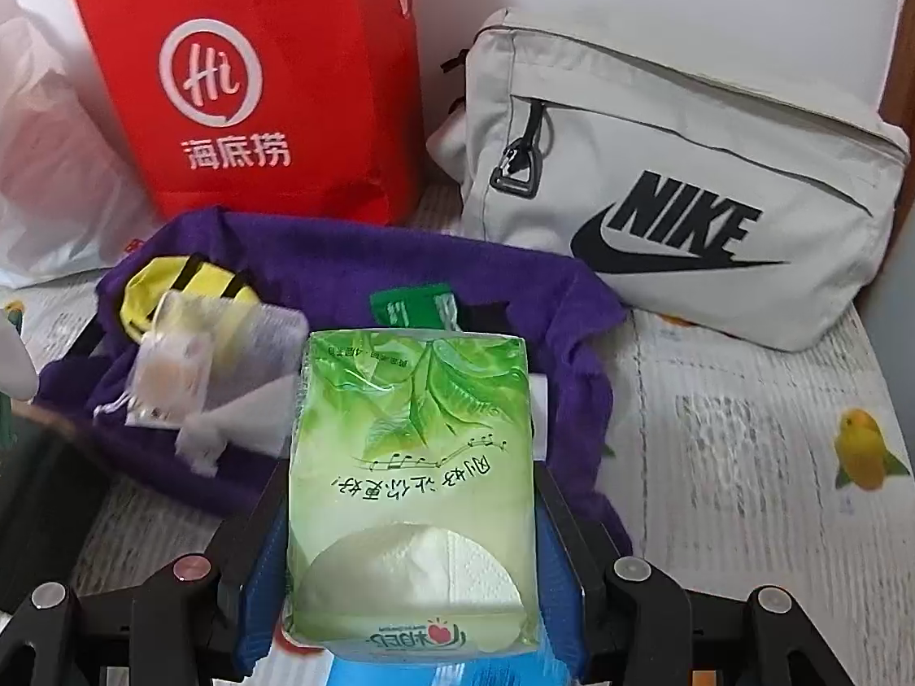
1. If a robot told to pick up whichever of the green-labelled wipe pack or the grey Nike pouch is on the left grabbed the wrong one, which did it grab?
the grey Nike pouch
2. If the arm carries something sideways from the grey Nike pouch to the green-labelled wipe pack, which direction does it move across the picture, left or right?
left
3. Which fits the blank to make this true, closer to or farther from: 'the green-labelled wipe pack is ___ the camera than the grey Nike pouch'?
closer to
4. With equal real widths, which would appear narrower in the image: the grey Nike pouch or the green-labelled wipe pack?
the grey Nike pouch
